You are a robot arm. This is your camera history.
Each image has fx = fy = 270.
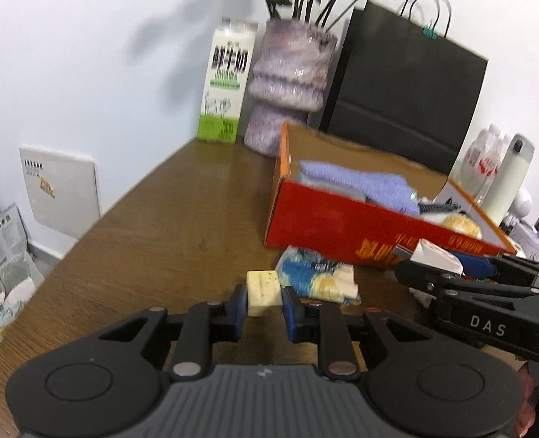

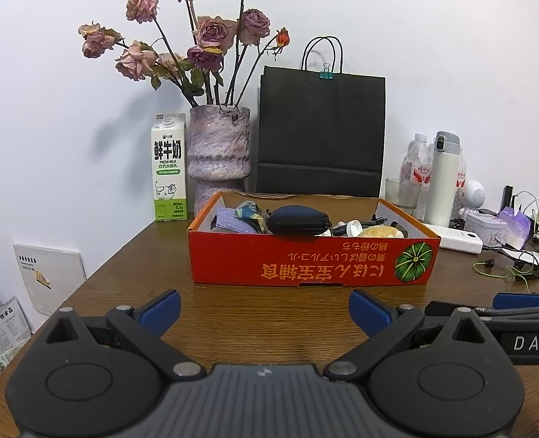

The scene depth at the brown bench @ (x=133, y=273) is 33.7 centimetres.
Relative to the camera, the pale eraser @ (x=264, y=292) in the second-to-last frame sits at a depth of 15.7 centimetres.
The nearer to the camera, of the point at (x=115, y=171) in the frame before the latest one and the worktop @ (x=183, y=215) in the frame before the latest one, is the worktop @ (x=183, y=215) in the frame before the latest one.
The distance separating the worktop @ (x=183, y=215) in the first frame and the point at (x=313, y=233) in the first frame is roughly 13.2 centimetres.
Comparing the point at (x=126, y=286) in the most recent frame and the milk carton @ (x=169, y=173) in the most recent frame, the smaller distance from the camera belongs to the point at (x=126, y=286) in the most recent frame.
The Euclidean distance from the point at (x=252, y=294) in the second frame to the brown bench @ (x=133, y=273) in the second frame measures 17.6 centimetres.
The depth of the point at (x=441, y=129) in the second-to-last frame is 38.8 centimetres.
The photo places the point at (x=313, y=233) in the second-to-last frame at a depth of 23.4 centimetres.
